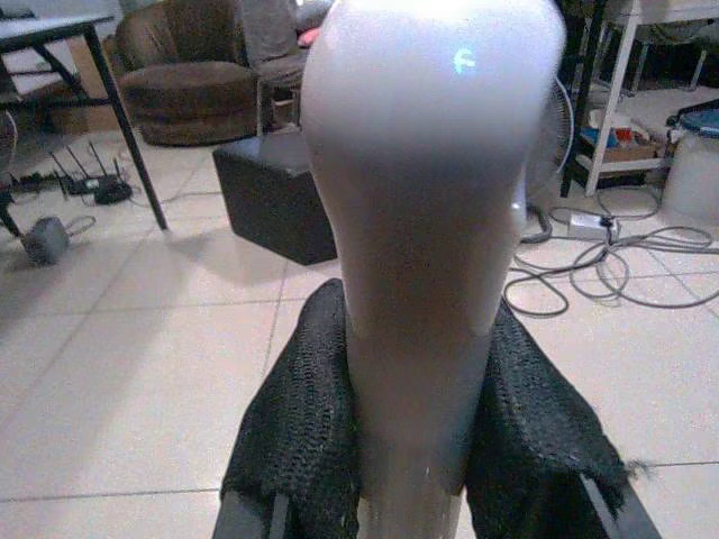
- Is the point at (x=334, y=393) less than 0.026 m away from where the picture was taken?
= No.
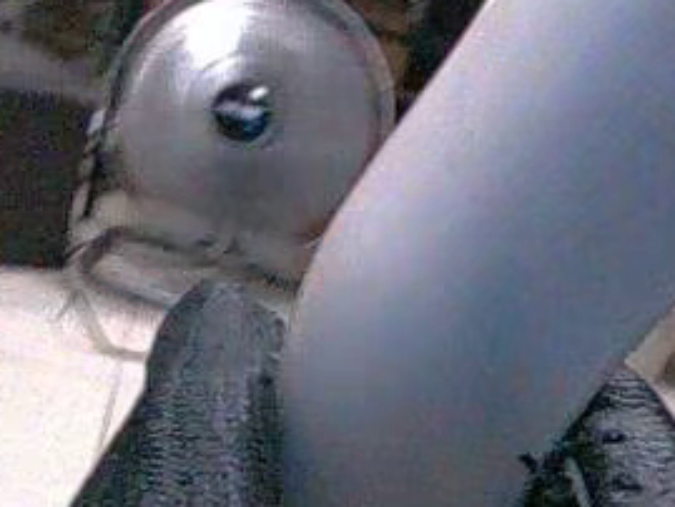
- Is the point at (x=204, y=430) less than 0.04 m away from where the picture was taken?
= No.
